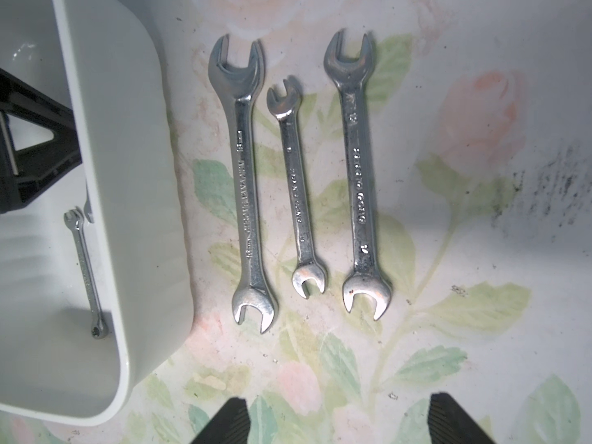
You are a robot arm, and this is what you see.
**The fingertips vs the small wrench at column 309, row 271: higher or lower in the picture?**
Lower

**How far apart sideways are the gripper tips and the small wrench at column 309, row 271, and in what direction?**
Left by 13 mm

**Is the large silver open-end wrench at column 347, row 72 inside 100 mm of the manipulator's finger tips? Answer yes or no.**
No

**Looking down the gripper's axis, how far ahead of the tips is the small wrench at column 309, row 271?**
Approx. 88 mm

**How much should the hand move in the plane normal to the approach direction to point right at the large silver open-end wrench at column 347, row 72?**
Right by 9 mm / up by 99 mm

